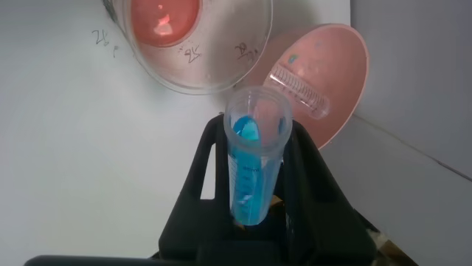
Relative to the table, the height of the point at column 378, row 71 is 4.2 centimeters.
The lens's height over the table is 22.7 centimeters.
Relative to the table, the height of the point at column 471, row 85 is 14.2 centimeters.
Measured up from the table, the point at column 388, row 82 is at 5.7 centimeters.
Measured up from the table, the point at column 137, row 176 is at 0.0 centimeters.
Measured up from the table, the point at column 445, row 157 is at 14.8 centimeters.
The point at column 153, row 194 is 0.0 centimeters above the table.
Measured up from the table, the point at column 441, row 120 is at 13.0 centimeters.
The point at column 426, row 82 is 10.3 centimeters above the table.
